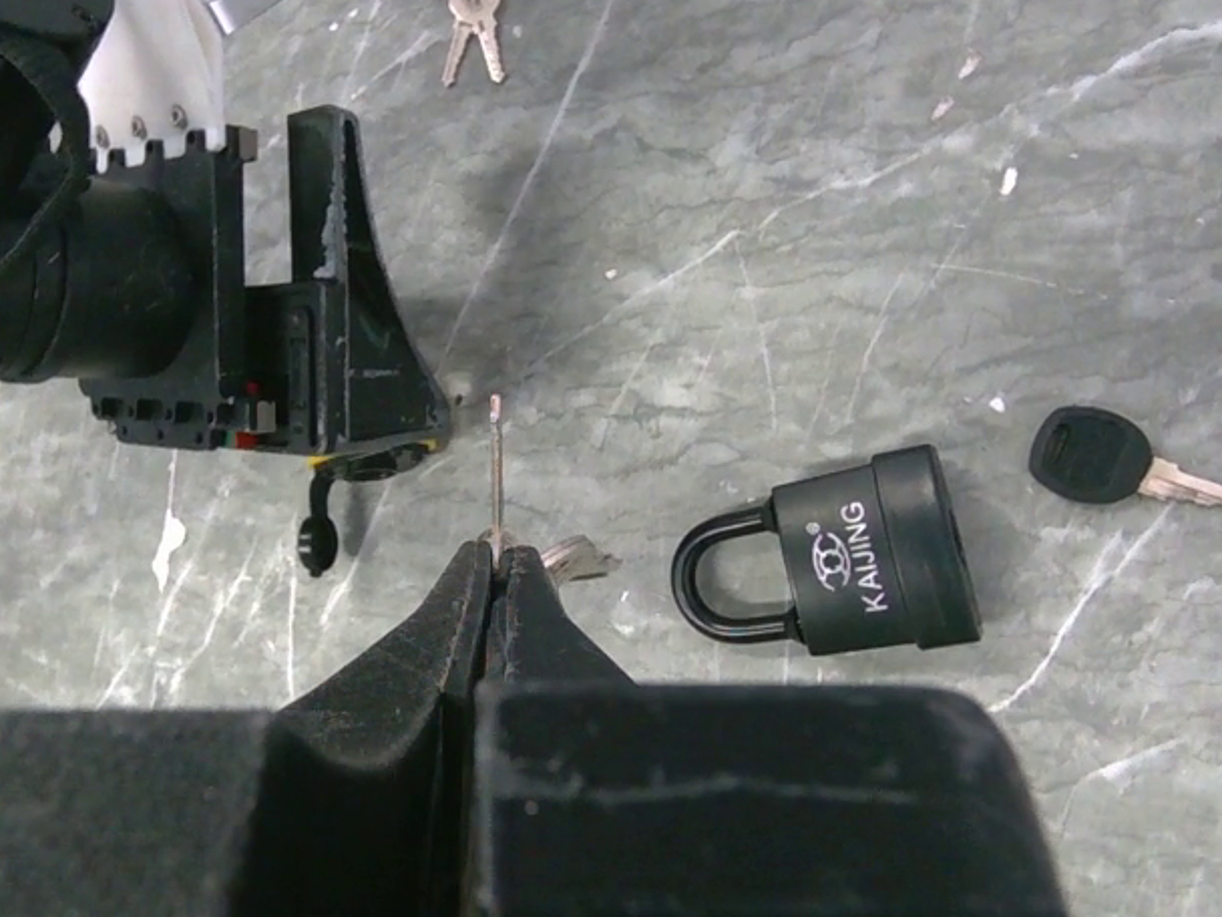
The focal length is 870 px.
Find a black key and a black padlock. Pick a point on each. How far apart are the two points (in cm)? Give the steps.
Black key: pixel (1092, 451), depth ≈ 24.4 cm
Black padlock: pixel (861, 521), depth ≈ 25.1 cm
Difference in the image plane ≈ 6.7 cm
Depth difference = 25.1 − 24.4 = 0.7 cm
Distance = √(difference in the image plane² + depth difference²) = √(6.7² + 0.7²) = 6.7 cm
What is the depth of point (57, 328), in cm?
22.2
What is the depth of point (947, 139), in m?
0.271
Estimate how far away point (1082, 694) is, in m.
0.247
